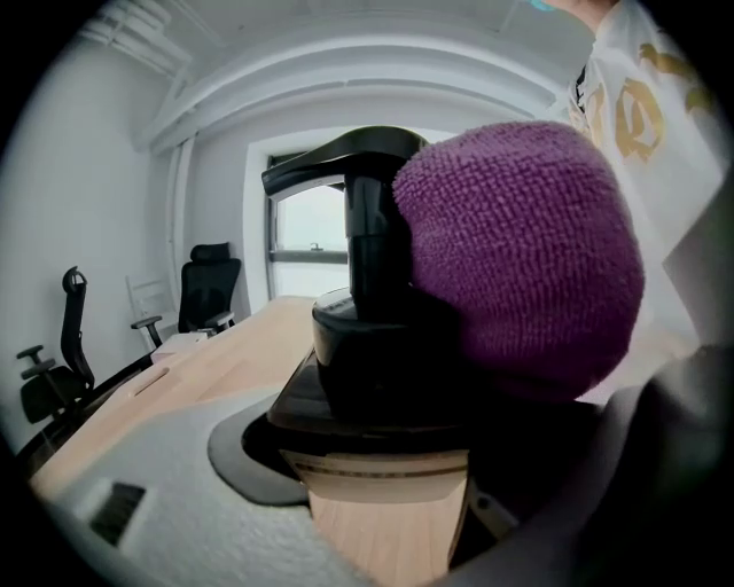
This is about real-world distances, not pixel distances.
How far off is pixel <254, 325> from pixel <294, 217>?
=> 1.16 m.
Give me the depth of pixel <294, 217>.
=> 1.34 m.
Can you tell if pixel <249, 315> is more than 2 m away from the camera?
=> No.
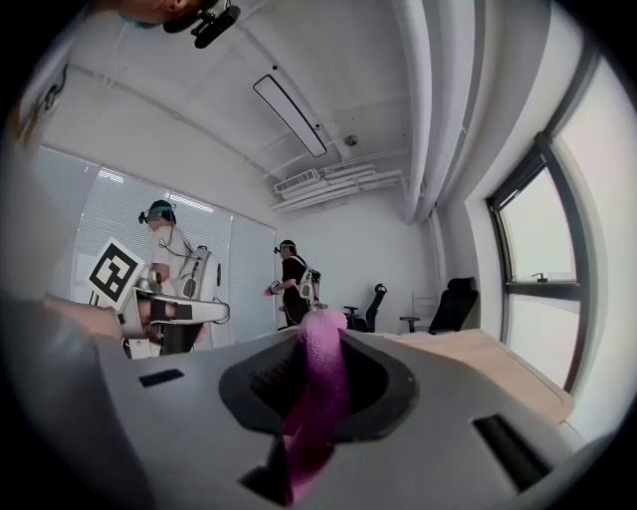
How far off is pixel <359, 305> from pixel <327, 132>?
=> 2.88 m.
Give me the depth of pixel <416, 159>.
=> 0.98 m.
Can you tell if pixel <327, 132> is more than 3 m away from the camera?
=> No.
